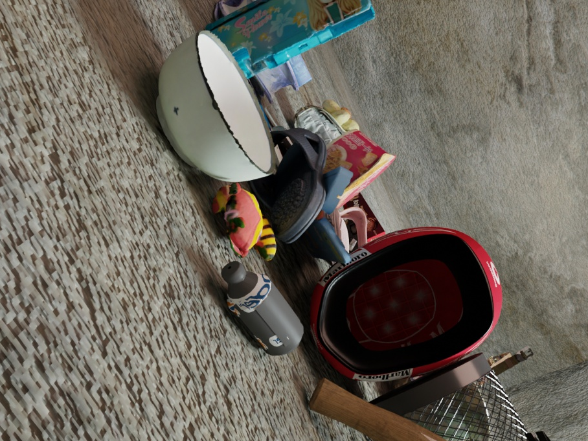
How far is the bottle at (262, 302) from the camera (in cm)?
55.8
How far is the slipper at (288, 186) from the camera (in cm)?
74.7
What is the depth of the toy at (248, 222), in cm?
61.6
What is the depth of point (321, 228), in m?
0.753
